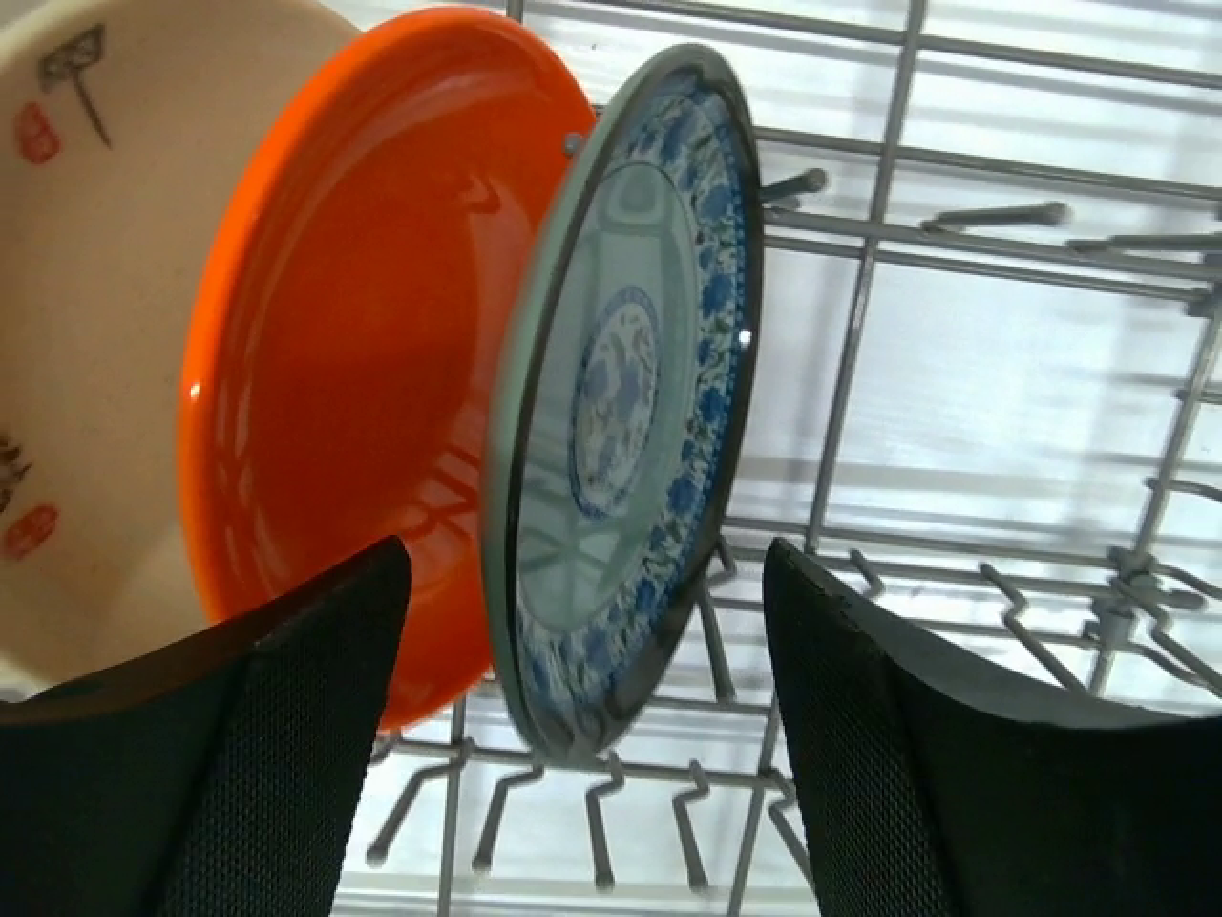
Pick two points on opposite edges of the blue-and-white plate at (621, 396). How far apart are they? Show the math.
True size ~ 13.1 cm
Opposite edges: (549, 758), (691, 46)
Size in pixels = sqrt((691 - 549)**2 + (758 - 46)**2) = 726 px
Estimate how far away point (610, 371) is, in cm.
16.3
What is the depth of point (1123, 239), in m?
0.24
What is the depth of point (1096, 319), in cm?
25.5
